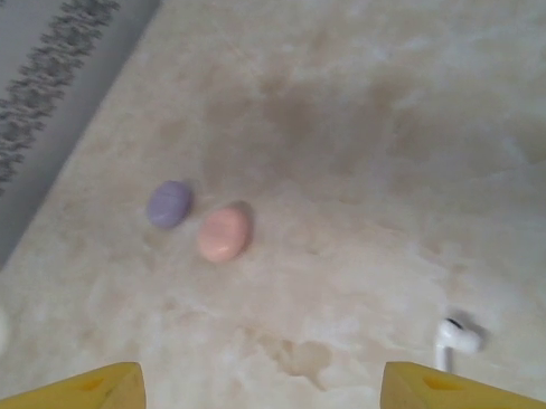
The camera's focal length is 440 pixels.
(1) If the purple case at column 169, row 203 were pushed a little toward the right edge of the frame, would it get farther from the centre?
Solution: No
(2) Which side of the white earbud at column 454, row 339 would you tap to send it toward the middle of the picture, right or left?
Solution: Right
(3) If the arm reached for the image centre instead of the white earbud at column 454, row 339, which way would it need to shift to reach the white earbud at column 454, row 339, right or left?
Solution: Right
